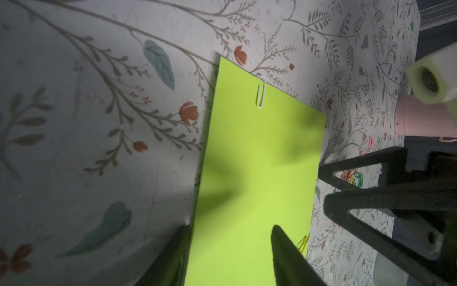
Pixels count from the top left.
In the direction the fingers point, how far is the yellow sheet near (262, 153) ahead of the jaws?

Around 4.8cm forward.

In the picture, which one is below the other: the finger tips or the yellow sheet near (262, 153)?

In the picture, the finger tips are below the yellow sheet near (262, 153).

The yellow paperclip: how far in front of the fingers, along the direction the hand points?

4.8cm forward.

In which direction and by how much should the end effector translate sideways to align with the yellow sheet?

About 2.7cm right, I think.

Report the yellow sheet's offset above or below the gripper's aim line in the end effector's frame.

You need 2.3cm up.

